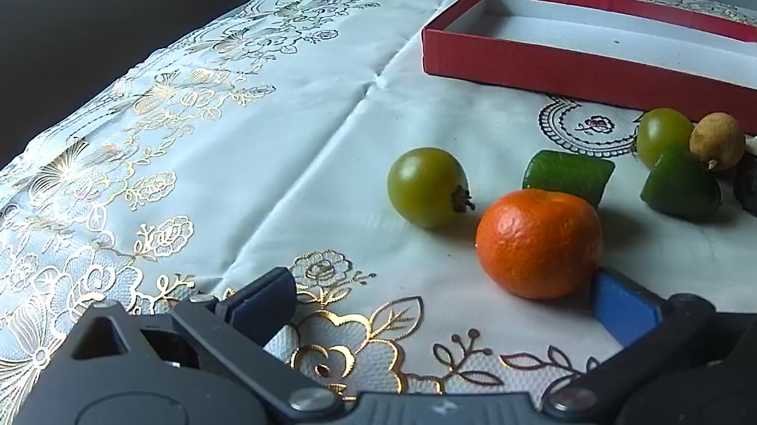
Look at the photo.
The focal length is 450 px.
In camera coordinates, the bigger orange @ (538, 239) has a depth of 13.7 centimeters.
In this image, the depth of the green tomato @ (428, 191) is roughly 17.5 centimeters.
To fit around the green tomato @ (428, 191), the fingers should spread 3.2 centimeters.
The bigger orange @ (538, 239) is approximately 4.3 centimeters in width.
